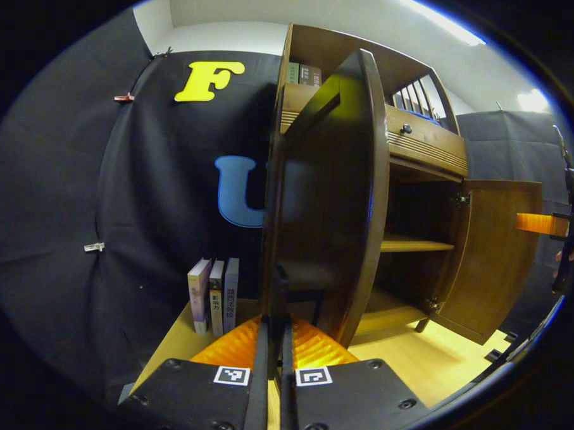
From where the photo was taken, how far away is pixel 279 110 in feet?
1.21

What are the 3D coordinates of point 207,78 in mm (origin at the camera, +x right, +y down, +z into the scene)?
(-355, -729, 679)

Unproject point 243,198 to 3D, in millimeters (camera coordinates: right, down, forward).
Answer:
(-171, -73, 781)

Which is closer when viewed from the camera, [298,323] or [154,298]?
[298,323]

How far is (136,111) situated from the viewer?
0.59 metres

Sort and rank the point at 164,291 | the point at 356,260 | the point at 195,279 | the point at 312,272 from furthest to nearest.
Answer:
the point at 164,291 → the point at 195,279 → the point at 312,272 → the point at 356,260

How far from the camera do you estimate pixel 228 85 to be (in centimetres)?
71.4

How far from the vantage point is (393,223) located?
79.9 cm

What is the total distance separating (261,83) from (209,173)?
1.808 feet

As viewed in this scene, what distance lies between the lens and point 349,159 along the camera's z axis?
0.12 meters

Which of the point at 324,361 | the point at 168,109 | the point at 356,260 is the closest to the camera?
the point at 324,361

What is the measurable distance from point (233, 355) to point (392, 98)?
3.881 feet

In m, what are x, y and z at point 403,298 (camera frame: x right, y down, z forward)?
(0.469, 0.371, 0.645)

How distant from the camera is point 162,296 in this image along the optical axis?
0.72 m

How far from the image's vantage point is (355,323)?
0.11 metres

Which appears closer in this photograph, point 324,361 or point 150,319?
point 324,361

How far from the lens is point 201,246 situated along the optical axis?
2.495 ft

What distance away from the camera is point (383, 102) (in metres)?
0.09

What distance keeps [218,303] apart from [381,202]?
531 mm

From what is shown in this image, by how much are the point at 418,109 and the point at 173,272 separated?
1347mm

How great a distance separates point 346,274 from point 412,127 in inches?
19.55

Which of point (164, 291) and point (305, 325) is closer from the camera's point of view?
point (305, 325)

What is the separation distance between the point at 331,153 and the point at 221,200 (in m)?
0.68
